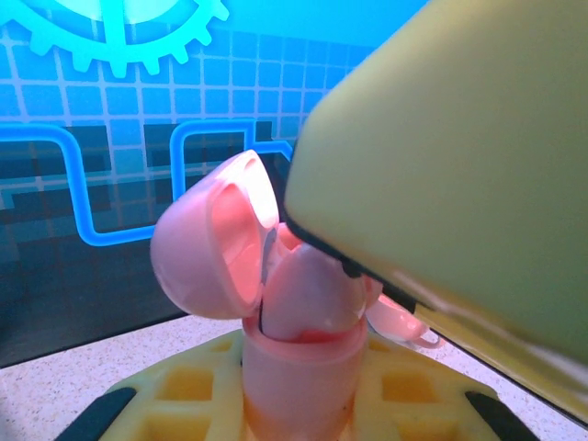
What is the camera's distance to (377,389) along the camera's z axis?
61mm

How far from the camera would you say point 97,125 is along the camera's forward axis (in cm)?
39.9

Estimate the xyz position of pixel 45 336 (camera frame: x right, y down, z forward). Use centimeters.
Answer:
(-32.0, 15.0, 45.5)

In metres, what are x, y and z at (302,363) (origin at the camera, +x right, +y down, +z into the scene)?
(0.001, 0.021, 0.053)

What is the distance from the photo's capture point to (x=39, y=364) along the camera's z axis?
1.472 ft

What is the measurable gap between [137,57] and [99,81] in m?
0.049

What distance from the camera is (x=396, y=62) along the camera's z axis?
0.035 meters

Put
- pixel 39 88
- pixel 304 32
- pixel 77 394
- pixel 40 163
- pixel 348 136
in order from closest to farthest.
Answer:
pixel 348 136, pixel 39 88, pixel 40 163, pixel 77 394, pixel 304 32

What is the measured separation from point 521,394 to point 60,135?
0.644 meters

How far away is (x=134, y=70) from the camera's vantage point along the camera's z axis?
0.398 metres

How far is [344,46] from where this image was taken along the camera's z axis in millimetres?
526

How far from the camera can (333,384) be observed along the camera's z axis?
0.180 ft

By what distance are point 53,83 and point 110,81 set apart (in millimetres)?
54

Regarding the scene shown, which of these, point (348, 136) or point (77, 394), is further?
point (77, 394)

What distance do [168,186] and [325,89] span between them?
270 millimetres

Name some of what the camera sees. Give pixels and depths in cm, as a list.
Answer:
- salmon-pink rounded plastic charging case (215, 243): 4.8 cm

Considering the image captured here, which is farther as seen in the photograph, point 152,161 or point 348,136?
point 152,161

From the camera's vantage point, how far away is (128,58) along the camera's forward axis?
0.390 metres
